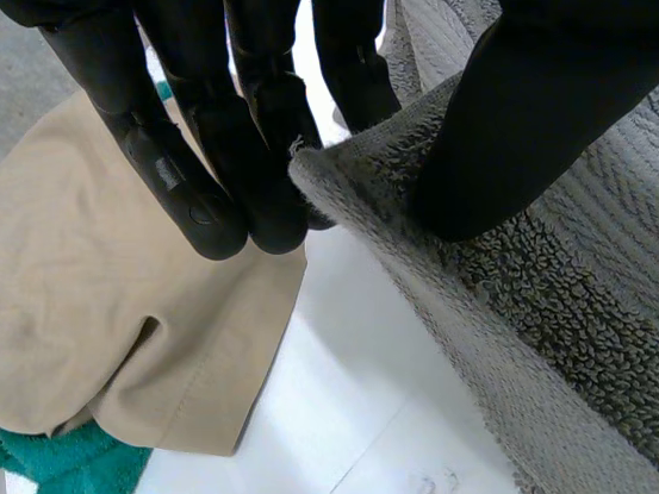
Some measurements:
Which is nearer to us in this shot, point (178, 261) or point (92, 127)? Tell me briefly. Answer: Closer: point (178, 261)
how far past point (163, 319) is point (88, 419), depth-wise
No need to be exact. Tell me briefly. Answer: About 57 millimeters.
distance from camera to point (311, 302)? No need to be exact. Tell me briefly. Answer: Depth: 223 millimeters.
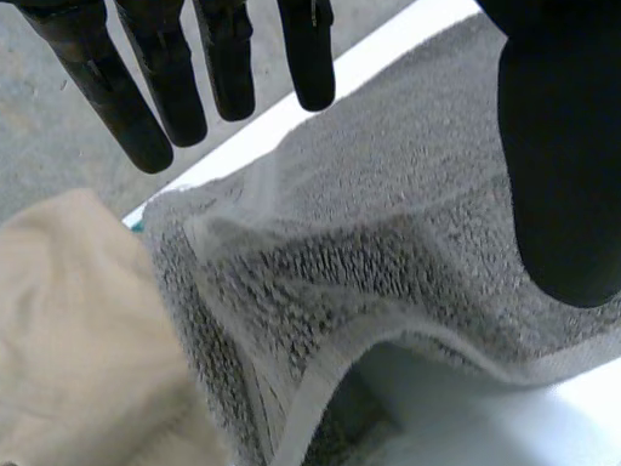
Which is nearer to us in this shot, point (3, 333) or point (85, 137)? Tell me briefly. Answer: Closer: point (3, 333)
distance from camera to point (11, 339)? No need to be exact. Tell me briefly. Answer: Depth: 216 millimeters.
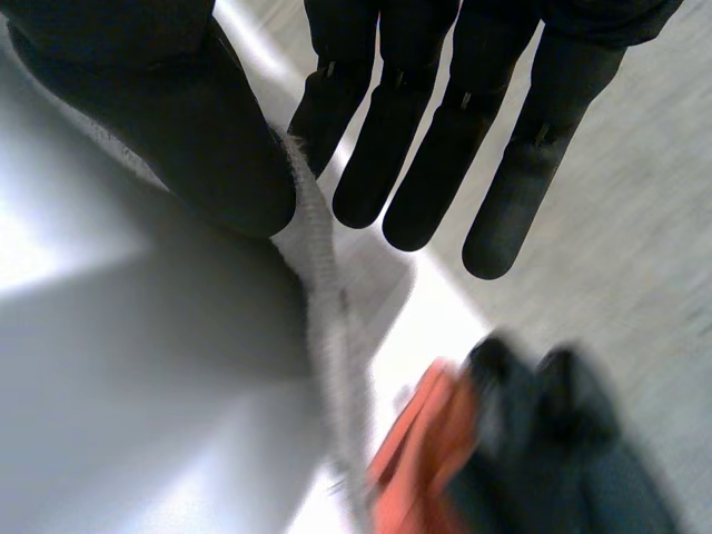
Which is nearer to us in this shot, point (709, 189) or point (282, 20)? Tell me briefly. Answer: Closer: point (709, 189)
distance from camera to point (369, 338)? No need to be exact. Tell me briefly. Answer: Depth: 348 millimeters.
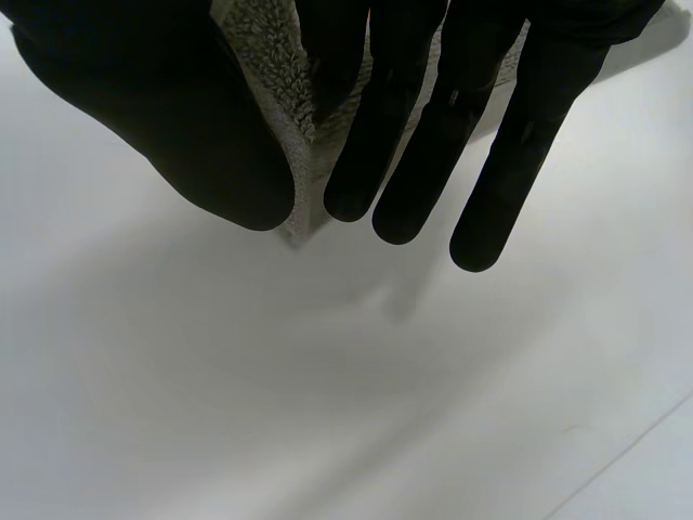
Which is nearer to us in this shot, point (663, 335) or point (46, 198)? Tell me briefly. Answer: Closer: point (46, 198)
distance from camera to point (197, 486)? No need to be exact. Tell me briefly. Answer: Depth: 163 millimeters.
